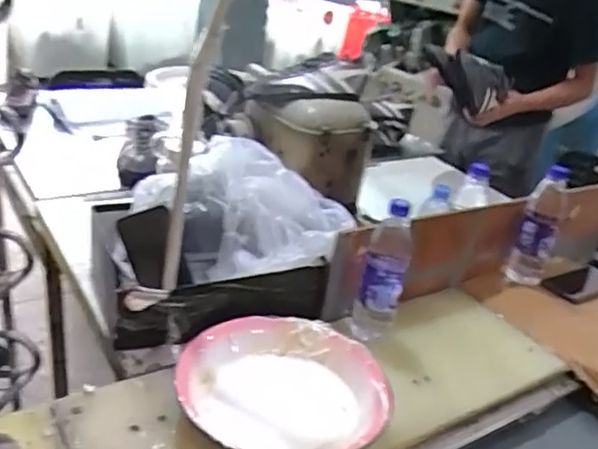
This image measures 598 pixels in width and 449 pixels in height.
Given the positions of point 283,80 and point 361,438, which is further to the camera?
point 283,80

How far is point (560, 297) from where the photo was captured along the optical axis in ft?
3.37

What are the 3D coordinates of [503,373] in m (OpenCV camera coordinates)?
(0.299, 0.218, 0.883)

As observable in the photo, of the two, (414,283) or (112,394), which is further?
(414,283)

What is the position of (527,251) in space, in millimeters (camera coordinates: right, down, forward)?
(397, 47, 1044)

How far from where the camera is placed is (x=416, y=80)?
6.890ft

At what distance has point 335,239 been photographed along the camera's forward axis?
0.87 m

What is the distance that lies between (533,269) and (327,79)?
0.49m

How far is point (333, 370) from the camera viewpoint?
0.79m

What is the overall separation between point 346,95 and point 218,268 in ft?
1.20

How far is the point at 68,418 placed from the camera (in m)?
0.70

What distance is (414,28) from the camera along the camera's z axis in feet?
7.30

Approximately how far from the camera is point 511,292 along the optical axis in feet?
3.40

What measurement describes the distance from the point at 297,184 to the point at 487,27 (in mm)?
847

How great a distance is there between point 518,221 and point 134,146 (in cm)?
78.6

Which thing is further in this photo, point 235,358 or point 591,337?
point 591,337

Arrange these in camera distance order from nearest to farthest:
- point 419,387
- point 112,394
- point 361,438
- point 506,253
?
point 361,438, point 112,394, point 419,387, point 506,253

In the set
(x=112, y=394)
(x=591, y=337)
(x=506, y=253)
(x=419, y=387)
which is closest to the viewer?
(x=112, y=394)

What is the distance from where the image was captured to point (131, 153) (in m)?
1.29

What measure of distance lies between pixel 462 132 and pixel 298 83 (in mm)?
690

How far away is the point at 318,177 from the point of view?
1.06 m

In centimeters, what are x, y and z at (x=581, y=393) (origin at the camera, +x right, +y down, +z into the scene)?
(41.7, 24.9, 89.0)

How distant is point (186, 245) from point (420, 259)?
0.38 meters
